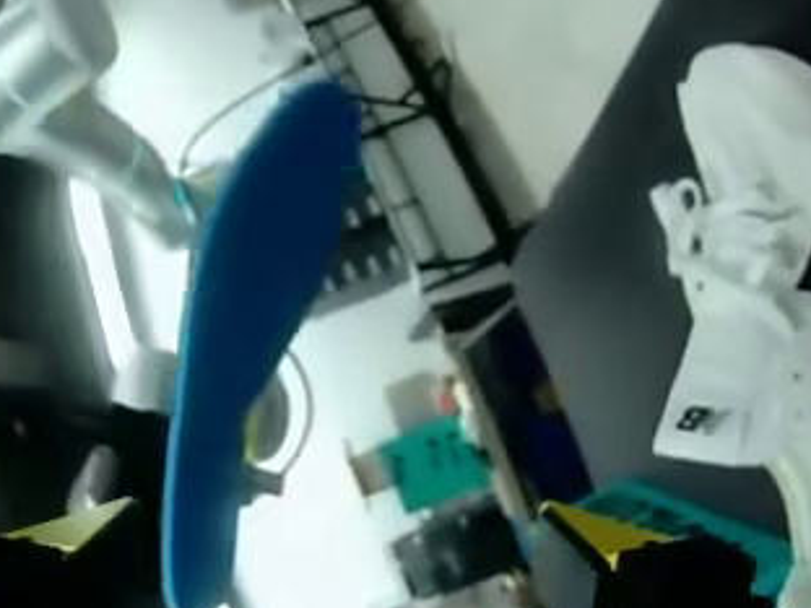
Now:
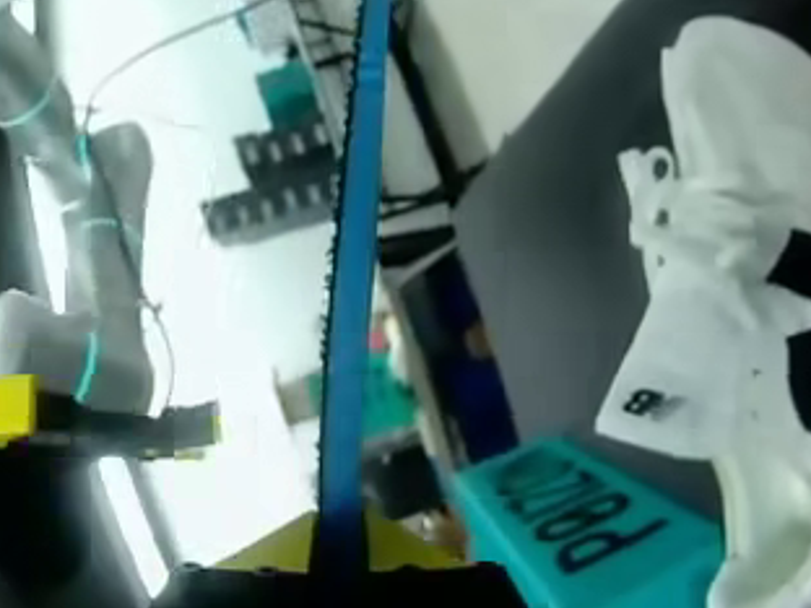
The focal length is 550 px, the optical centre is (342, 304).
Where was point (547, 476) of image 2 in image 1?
[623, 515]
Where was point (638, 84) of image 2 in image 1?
[665, 120]
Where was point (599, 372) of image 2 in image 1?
[656, 402]
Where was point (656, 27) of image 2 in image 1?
[671, 61]
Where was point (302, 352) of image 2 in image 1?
[373, 422]
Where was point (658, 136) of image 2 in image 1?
[685, 167]
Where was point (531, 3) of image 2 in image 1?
[562, 52]
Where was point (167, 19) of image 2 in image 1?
[211, 103]
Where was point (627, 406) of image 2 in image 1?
[680, 424]
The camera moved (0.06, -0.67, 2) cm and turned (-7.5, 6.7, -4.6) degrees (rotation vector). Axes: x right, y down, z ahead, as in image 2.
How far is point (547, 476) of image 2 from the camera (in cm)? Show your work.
In image 1: (623, 515)
Lens distortion: too large to triangulate
Depth by eye ≈ 59.7 cm
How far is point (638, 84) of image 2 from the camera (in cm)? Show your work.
In image 1: (665, 120)
Lens distortion: too large to triangulate
Depth by eye ≈ 31.7 cm
